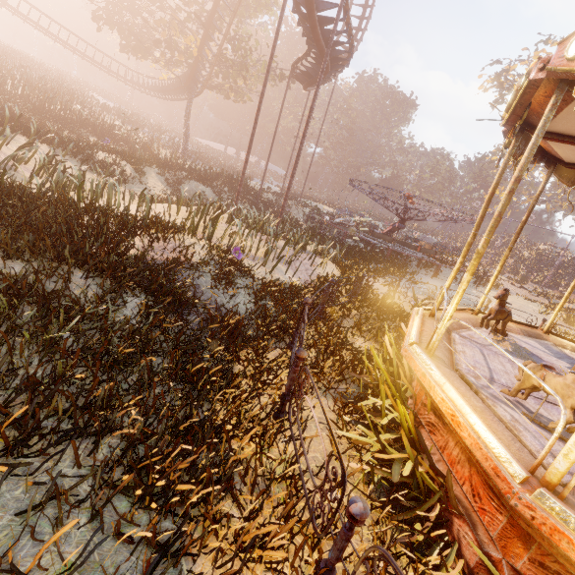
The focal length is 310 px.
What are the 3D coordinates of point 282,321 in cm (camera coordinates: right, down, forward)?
(-11, 82, 752)

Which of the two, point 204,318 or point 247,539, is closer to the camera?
point 247,539

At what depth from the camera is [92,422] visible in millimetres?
3088

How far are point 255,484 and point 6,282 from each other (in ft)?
12.9

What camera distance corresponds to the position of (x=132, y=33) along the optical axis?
25023 millimetres

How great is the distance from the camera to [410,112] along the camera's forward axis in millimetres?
71195

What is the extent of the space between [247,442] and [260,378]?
145 cm

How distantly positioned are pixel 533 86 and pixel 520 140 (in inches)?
71.1

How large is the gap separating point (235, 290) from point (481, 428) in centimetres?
590

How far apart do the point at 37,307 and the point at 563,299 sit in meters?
9.97

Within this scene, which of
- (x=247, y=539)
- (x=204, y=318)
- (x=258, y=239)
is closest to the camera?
(x=247, y=539)

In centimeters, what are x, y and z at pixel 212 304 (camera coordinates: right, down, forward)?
(-162, 36, 688)

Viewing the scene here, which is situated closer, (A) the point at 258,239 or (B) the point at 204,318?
(B) the point at 204,318

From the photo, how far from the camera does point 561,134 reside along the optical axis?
4.52 metres

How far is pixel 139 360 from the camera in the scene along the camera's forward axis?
4.29 meters

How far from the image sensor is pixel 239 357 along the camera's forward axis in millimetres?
5763

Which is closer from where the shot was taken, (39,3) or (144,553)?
(144,553)

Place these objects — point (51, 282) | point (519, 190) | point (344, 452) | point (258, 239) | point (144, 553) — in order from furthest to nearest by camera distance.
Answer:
point (519, 190)
point (258, 239)
point (51, 282)
point (344, 452)
point (144, 553)

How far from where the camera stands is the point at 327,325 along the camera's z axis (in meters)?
7.88

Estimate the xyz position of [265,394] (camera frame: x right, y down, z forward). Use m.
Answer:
(-0.36, 1.79, 5.30)

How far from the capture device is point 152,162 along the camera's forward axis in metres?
19.9

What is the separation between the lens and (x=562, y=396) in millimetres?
3186

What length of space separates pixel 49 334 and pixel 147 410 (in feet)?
4.64
